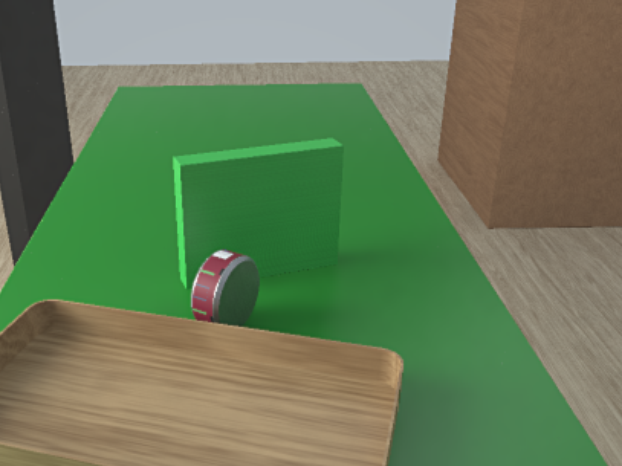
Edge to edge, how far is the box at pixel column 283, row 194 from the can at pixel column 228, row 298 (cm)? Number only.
5

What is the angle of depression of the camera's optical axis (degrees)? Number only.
25

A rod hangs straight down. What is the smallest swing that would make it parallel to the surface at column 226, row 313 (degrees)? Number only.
0

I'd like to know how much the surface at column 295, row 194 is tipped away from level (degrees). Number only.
90

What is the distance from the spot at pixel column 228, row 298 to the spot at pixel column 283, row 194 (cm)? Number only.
17

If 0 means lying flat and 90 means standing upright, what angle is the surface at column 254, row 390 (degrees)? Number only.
0

